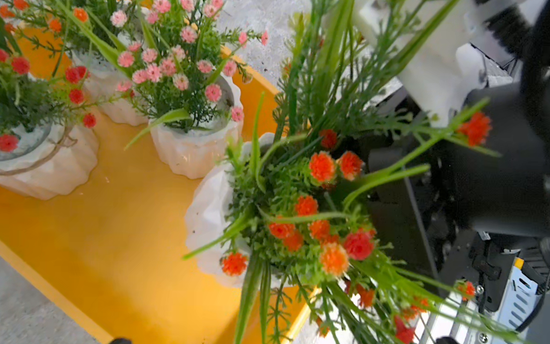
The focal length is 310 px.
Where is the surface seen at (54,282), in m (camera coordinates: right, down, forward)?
(-0.169, 0.079, 0.244)

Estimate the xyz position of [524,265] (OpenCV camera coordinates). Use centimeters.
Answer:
(32.3, 11.3, 38.9)

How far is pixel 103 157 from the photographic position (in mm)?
336

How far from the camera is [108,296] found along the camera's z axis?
29.9 centimetres

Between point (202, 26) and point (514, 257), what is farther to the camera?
point (514, 257)

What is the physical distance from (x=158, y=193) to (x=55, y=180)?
90 millimetres

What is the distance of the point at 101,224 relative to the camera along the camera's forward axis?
31.7cm

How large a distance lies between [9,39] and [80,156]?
0.323ft

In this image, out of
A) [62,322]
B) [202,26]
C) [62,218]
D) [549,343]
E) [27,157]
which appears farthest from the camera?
[549,343]

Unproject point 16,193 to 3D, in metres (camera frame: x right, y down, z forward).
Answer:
(-0.236, 0.018, 0.291)

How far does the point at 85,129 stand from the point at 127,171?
5.6 cm

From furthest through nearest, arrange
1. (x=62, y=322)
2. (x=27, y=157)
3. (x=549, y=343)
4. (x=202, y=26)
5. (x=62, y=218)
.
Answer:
(x=549, y=343) → (x=62, y=218) → (x=62, y=322) → (x=27, y=157) → (x=202, y=26)

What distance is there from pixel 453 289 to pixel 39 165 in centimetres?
30.1

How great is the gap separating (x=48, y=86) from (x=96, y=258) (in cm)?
15.9

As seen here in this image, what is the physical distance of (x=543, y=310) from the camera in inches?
14.87

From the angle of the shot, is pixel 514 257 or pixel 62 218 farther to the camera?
pixel 514 257

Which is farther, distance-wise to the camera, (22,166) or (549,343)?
(549,343)

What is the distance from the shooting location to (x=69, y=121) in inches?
10.39

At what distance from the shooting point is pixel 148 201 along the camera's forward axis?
13.03 inches

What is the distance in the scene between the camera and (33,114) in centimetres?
23.7

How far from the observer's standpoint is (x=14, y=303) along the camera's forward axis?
0.288m

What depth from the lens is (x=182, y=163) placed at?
12.49 inches

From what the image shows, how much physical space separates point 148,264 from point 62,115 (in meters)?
0.150
